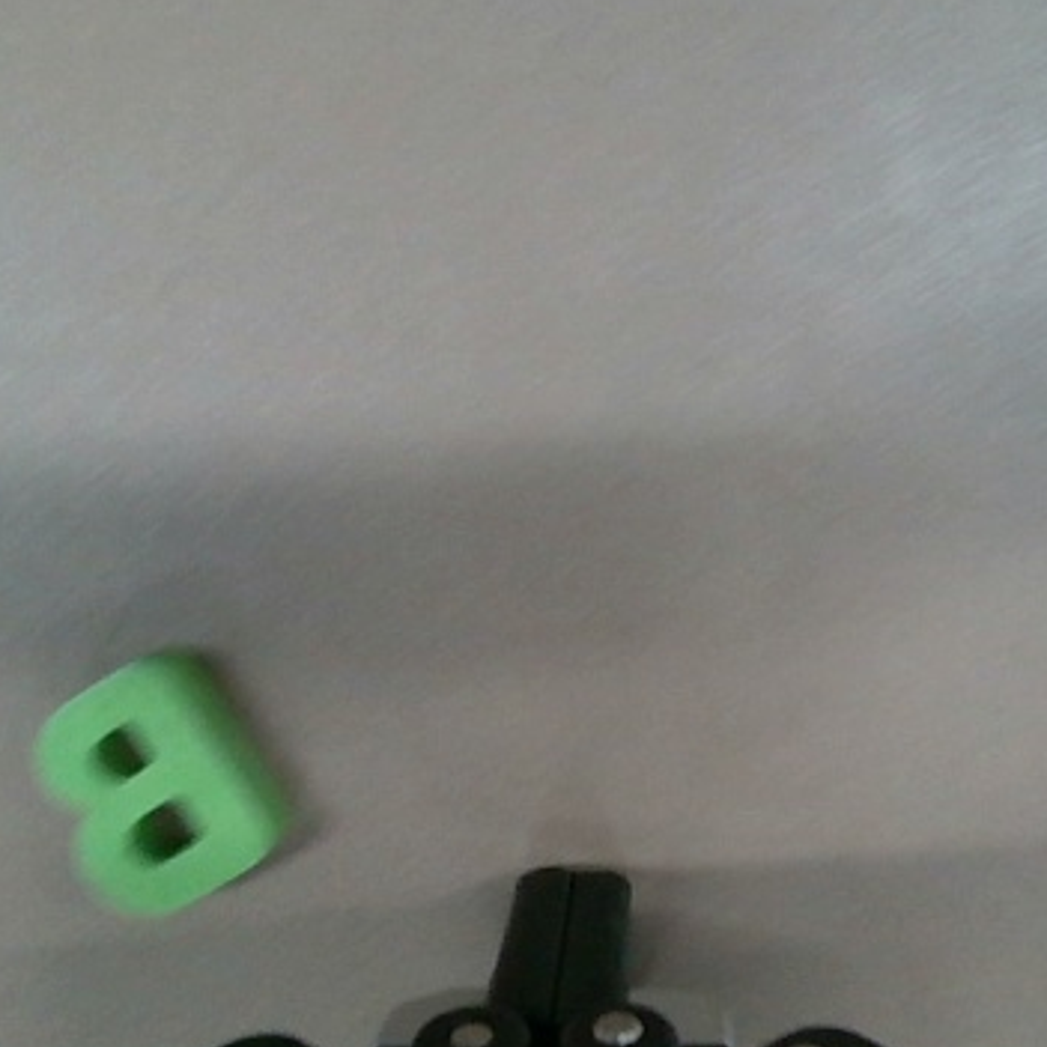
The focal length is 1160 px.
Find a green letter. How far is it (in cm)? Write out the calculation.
Position in the image: (159, 768)
Opposite edges: (99, 680), (209, 889)
Apparent size = sqrt((209 - 99)**2 + (889 - 680)**2) = 236 px
Real size ~ 3.1 cm
Depth = focal length * real size / apparent size = 1160 * 3.1 / 236 = 15.2 cm
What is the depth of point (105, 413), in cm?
15.2
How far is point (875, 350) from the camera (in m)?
0.148
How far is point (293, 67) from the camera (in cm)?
14.6
